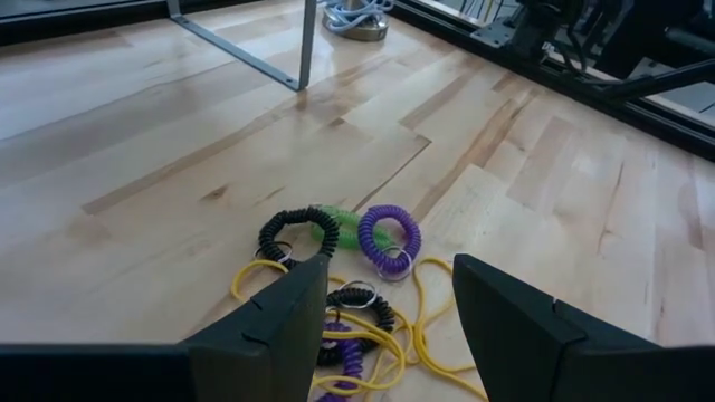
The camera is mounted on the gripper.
In which horizontal direction in the image should the gripper be moved to line up with the black coil seen at (304, 216)? Return JSON.
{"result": "left"}
Can you tell me whether the purple coil seen at (393, 267) is within 30 cm of the gripper's fingertips in a straight line? Return JSON.
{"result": true}
